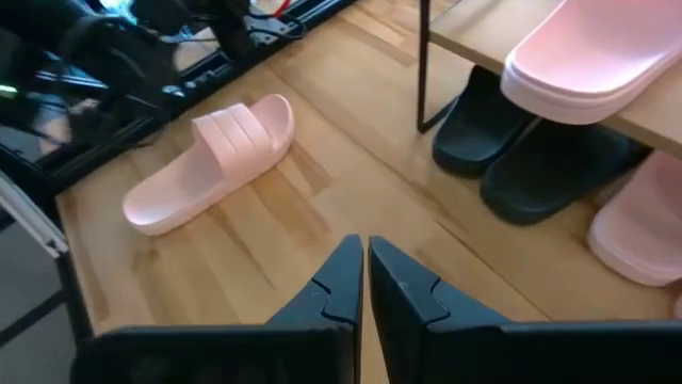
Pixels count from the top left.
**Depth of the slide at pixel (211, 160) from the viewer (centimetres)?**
about 45.0 cm

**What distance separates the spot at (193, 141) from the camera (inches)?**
about 20.4 in

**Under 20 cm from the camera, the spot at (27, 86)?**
nope

